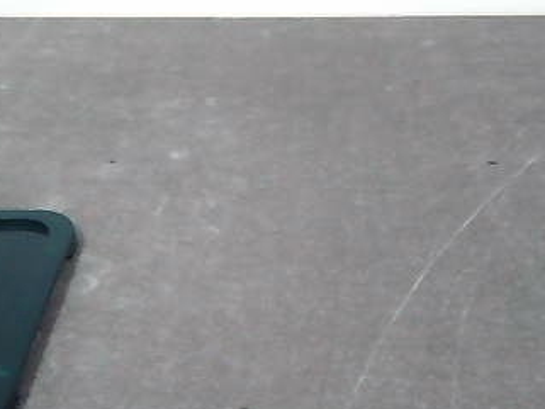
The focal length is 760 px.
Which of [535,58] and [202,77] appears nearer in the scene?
[202,77]

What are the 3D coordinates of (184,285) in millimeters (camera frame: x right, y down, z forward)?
(-40, 37, 343)

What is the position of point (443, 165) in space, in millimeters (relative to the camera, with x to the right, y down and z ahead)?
(97, -22, 447)

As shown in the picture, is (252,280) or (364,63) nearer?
(252,280)

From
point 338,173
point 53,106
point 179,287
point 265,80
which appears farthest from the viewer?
point 265,80

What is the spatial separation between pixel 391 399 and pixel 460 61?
365 millimetres

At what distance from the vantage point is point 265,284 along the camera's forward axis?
346 millimetres

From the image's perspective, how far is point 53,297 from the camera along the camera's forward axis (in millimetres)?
333

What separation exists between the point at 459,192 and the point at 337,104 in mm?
130

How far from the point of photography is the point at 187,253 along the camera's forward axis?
1.201 feet

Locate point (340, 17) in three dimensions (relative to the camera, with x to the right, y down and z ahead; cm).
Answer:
(5.8, -16.1, 68.2)

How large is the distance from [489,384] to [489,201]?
142mm

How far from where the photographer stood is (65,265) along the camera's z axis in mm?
355

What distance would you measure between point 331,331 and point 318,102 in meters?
0.239

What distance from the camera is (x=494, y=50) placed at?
0.612 meters

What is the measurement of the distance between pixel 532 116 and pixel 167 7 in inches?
12.97

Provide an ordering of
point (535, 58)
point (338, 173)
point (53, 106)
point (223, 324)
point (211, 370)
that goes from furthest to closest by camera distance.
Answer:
point (535, 58) > point (53, 106) > point (338, 173) > point (223, 324) > point (211, 370)

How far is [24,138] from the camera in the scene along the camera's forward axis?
18.55 inches

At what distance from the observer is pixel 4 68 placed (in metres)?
0.572

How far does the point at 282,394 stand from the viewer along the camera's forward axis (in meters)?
0.285

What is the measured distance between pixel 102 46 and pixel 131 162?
203 millimetres

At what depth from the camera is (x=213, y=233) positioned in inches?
15.03

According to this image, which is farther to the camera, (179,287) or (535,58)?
(535,58)
